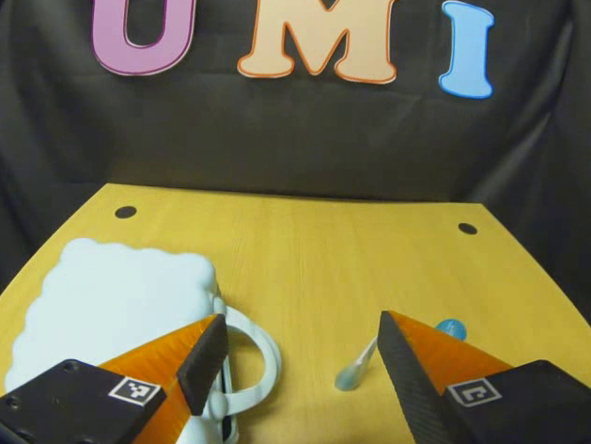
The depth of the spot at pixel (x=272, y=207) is 31.6 inches.
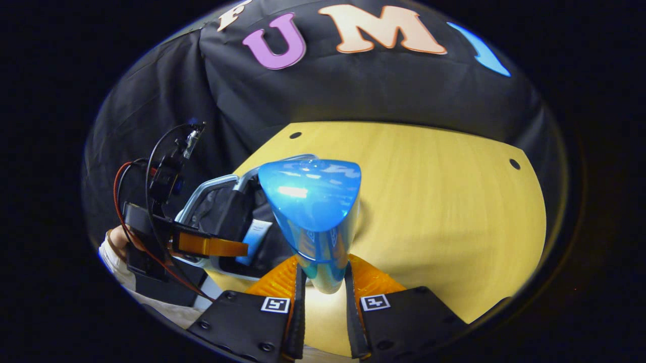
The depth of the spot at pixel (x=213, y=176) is 31.5 inches.
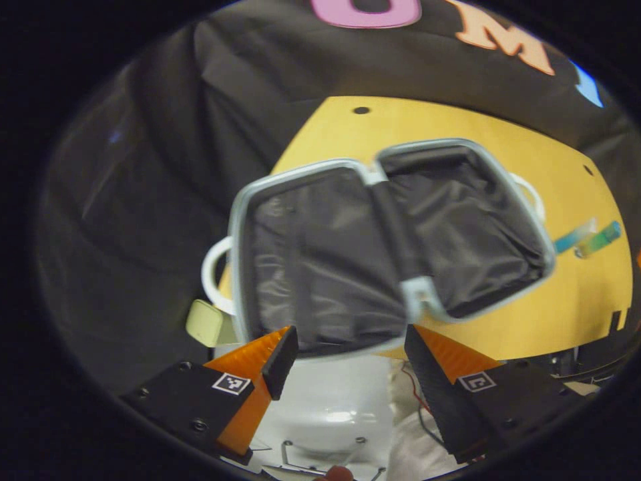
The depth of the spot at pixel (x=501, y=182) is 10.0 inches.
